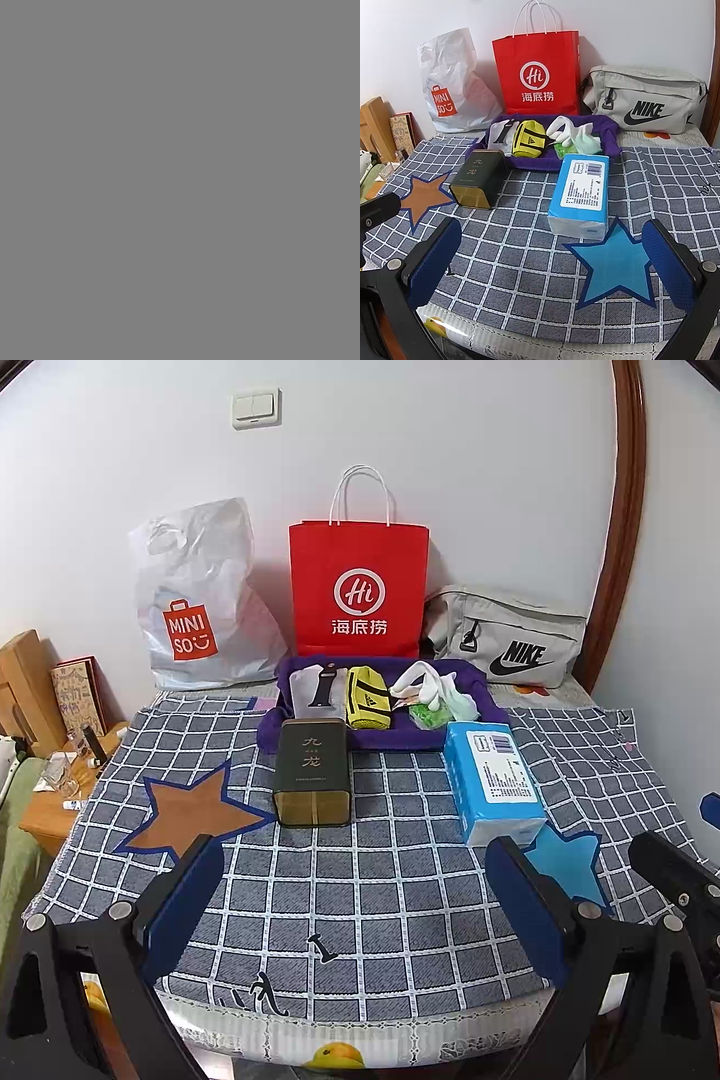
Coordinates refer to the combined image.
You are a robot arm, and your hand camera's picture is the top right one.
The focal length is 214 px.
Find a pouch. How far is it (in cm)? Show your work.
Pixel: (529, 139)
Edge pixels: (513, 137), (546, 140)
Size in pixels = sqrt((546 - 513)**2 + (140 - 137)**2) = 33 px
Actual size ~ 8.4 cm
Depth = focal length * actual size / size in pixels = 214 * 8.4 / 33 = 54.5 cm
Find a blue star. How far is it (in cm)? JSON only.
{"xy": [611, 268], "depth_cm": 28.0}
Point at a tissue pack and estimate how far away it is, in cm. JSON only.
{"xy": [581, 193], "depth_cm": 34.0}
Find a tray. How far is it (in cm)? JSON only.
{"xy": [609, 139], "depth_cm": 50.8}
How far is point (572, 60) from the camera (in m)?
0.524
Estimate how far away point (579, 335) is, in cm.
20.2
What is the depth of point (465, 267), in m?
0.297
